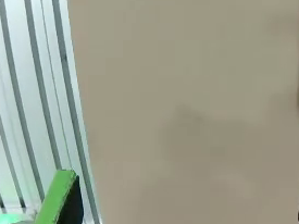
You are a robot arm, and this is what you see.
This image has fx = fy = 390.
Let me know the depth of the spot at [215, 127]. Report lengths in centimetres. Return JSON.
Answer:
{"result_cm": 27.5}
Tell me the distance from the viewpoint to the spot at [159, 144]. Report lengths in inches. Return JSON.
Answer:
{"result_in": 11.1}
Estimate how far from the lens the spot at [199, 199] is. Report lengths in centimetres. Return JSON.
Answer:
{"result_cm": 29.6}
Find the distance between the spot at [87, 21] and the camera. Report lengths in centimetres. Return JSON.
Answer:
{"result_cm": 25.3}
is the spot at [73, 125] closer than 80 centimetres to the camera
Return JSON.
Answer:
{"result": true}
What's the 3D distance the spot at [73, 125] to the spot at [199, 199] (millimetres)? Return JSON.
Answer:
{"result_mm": 186}
